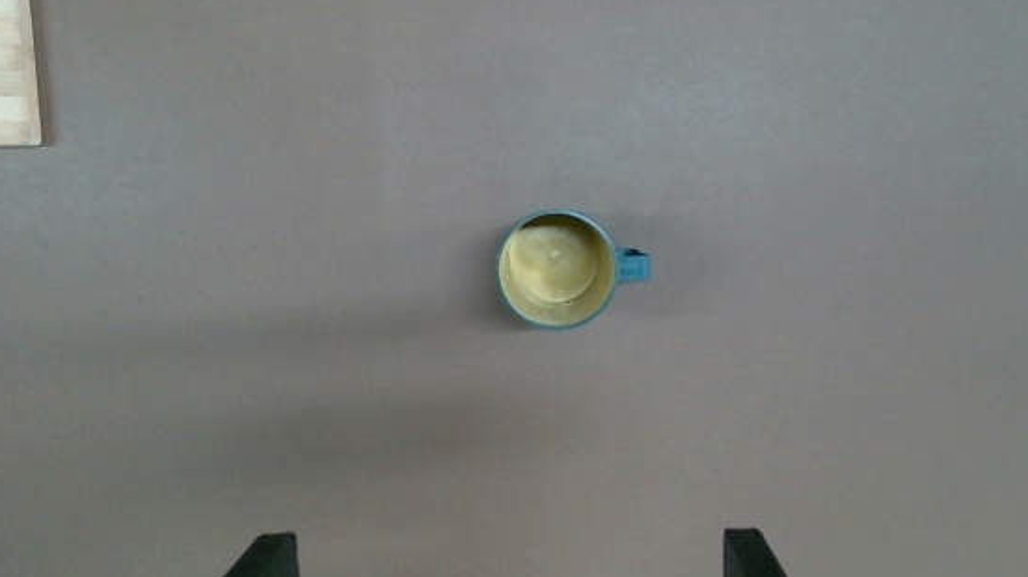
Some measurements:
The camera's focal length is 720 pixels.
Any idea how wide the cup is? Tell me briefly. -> It's about 9.1 cm across.
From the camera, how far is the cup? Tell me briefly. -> Roughly 57.1 cm.
